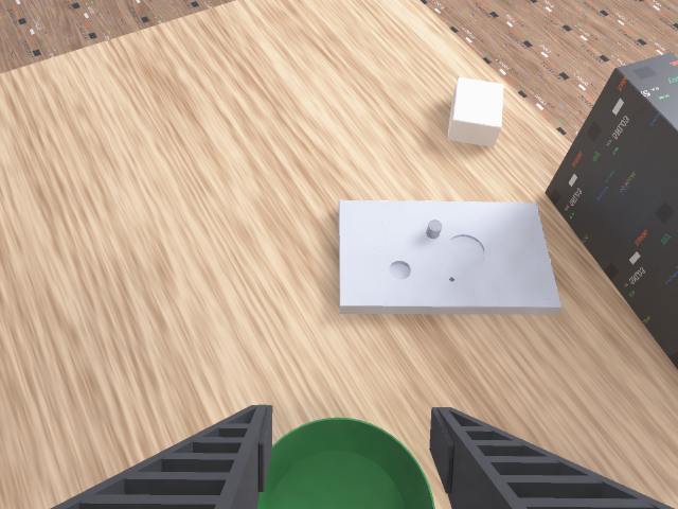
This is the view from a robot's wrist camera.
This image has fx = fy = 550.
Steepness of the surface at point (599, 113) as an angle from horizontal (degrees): 90
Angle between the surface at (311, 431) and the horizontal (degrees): 86
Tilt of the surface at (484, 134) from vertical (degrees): 0
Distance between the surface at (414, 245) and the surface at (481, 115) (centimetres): 17
